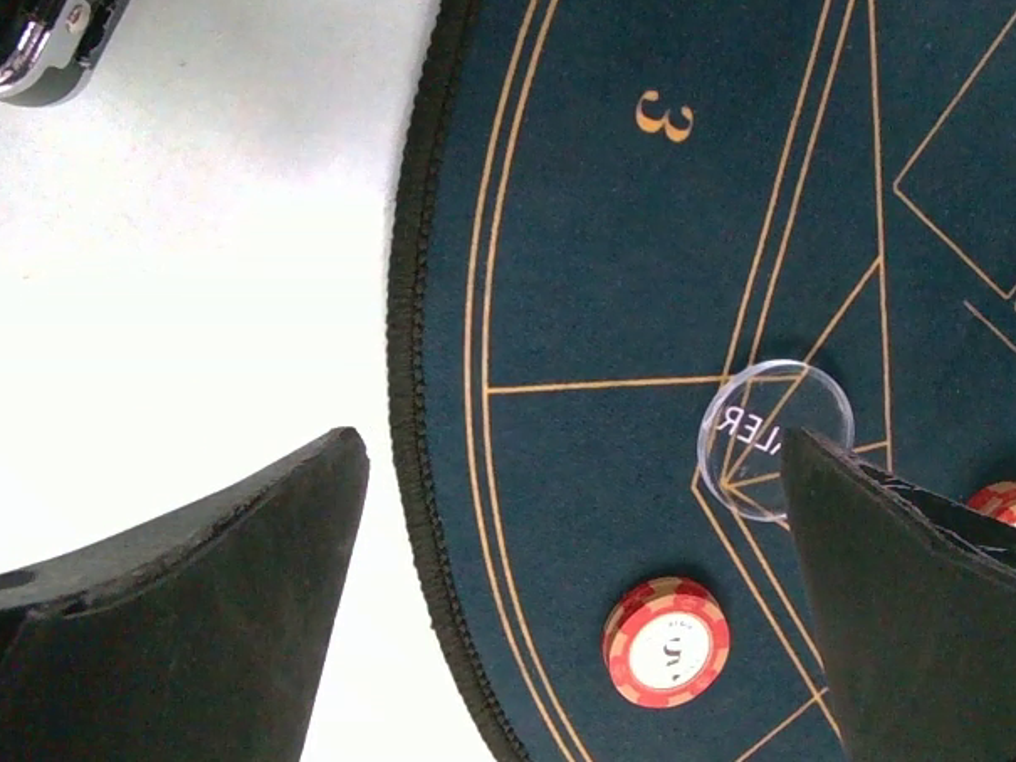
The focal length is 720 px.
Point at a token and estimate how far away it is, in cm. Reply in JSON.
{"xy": [664, 631], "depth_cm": 22.1}
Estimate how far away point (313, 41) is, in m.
0.17
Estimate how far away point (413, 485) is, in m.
0.20
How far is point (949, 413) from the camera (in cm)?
23.8
